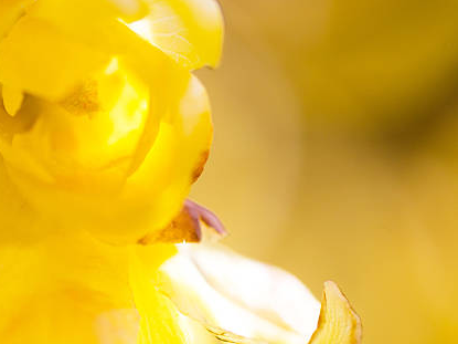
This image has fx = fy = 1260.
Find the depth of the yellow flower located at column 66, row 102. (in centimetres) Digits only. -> 7.0
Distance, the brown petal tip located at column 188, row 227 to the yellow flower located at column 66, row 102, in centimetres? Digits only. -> 1.0
